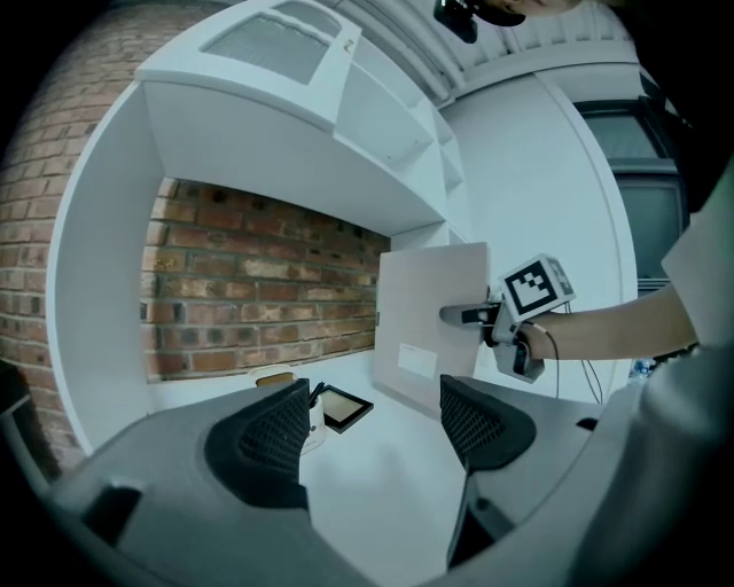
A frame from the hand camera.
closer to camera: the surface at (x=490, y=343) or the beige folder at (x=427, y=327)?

The surface at (x=490, y=343).

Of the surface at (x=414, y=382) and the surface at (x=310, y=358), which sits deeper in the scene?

The surface at (x=310, y=358).

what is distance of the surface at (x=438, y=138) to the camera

695 mm.

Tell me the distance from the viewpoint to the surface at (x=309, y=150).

230 mm.

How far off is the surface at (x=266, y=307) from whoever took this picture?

417 mm.

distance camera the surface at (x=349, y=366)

510 mm.

